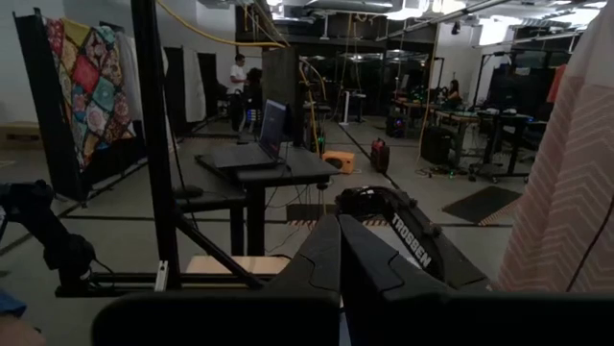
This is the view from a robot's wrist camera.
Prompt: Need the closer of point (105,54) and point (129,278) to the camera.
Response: point (129,278)

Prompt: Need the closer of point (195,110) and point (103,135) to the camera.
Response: point (103,135)

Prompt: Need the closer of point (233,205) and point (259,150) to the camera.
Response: point (233,205)

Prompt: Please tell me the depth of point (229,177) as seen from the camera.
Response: 4.5ft

